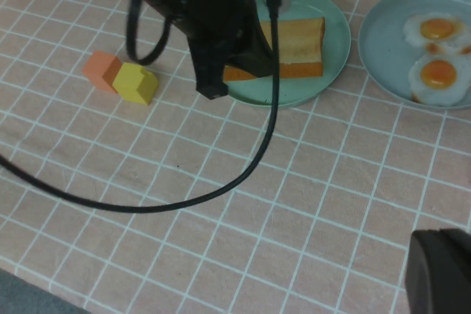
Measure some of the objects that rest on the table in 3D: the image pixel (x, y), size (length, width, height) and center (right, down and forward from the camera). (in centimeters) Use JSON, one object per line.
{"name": "yellow block", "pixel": [134, 83], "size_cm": [3.8, 3.7, 3.5], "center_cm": [-12.1, -8.9, 51.6]}
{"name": "orange block", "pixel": [102, 68], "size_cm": [3.9, 3.8, 3.6], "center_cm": [-16.4, -10.7, 53.6]}

